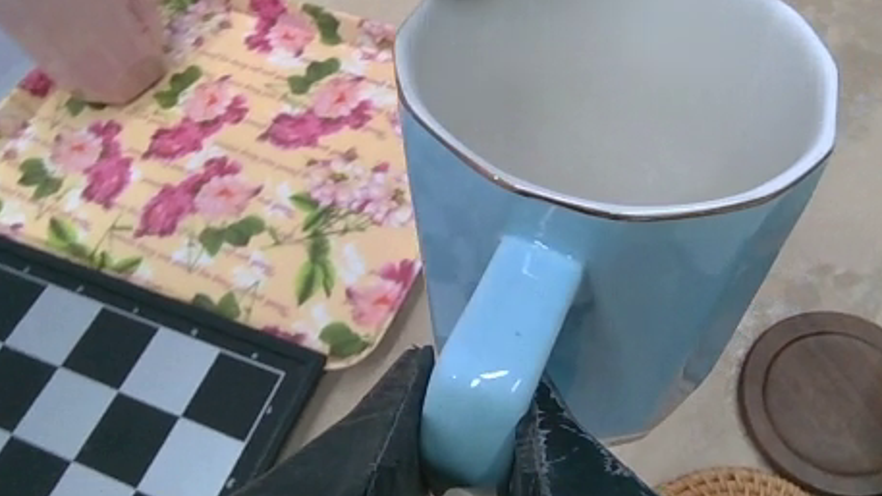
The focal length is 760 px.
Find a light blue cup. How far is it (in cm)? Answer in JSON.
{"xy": [616, 109], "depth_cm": 17.4}
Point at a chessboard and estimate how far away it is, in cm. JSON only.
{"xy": [51, 386], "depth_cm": 35.7}
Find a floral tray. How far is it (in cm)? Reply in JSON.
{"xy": [244, 190], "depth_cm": 42.7}
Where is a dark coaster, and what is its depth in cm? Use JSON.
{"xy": [840, 412], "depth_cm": 34.3}
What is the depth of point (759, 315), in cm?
37.5
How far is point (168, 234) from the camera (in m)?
0.416
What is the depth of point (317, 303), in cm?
39.0
